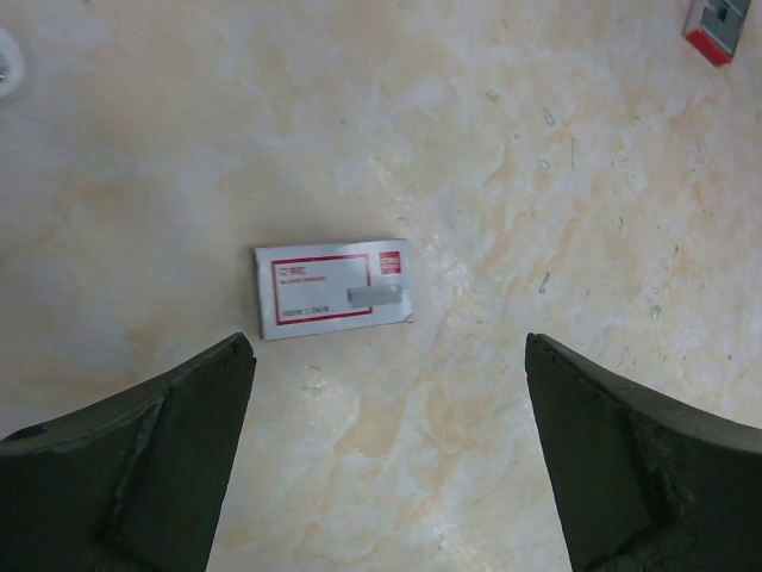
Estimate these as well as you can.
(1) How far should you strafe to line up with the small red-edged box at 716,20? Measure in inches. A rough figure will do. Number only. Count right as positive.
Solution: +8
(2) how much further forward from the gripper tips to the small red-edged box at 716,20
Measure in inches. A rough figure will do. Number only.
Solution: 9
